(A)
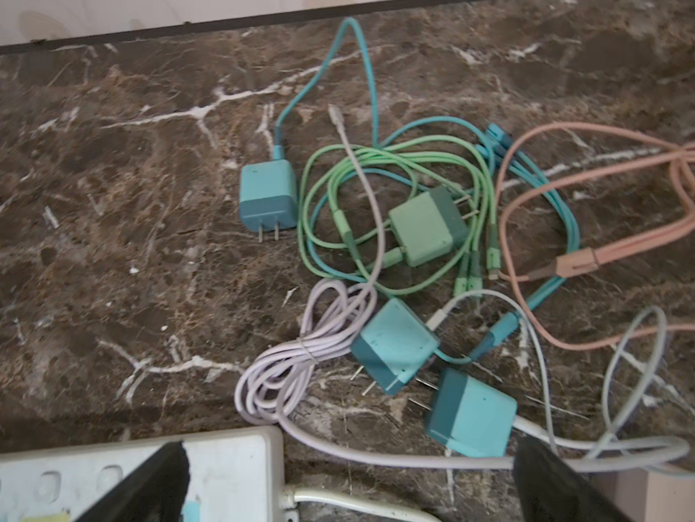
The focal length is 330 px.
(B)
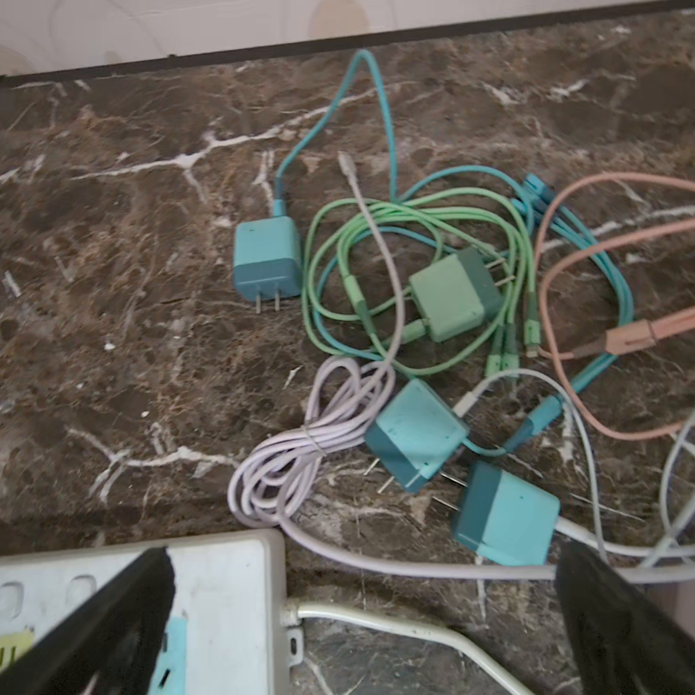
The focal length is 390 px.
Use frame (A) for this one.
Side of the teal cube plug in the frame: right.
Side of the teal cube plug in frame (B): right.
